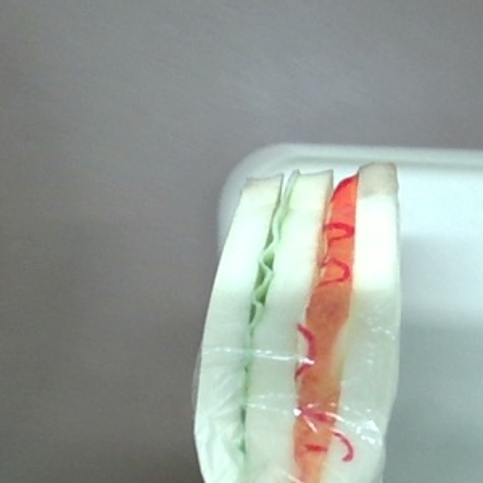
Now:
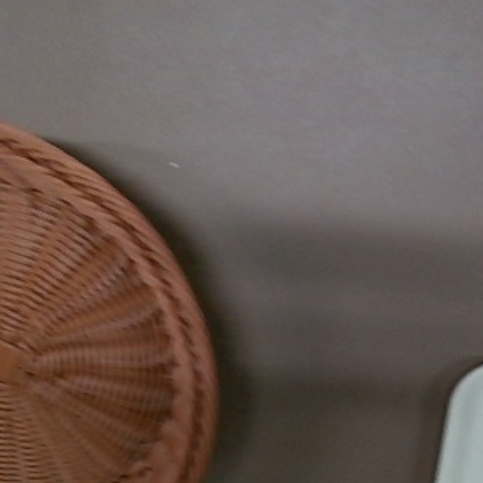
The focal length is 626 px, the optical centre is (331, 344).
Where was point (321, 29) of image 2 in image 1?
out of view
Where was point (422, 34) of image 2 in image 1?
out of view
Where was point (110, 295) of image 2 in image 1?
out of view
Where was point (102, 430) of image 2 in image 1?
out of view
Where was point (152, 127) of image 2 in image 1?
out of view
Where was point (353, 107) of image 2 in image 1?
out of view
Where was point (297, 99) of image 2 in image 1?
out of view
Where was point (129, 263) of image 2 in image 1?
out of view
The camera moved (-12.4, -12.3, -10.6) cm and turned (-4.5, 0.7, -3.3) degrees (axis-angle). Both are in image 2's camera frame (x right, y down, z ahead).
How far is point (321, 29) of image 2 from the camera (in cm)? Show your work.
Same point in image 1: out of view, so can't triangulate
Estimated depth ≈ 34.9 cm
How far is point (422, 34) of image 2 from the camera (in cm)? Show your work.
Same point in image 1: out of view, so can't triangulate
Estimated depth ≈ 34.7 cm
